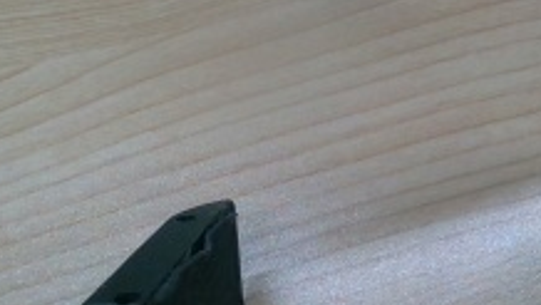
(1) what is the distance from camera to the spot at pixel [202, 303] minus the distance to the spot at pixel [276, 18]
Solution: -74 mm.
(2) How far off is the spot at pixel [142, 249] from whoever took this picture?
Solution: 78 mm.
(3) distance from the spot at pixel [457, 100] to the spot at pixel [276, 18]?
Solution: 54 mm.
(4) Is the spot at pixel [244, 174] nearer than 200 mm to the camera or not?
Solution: Yes.
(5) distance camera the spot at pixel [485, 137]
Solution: 119 mm.
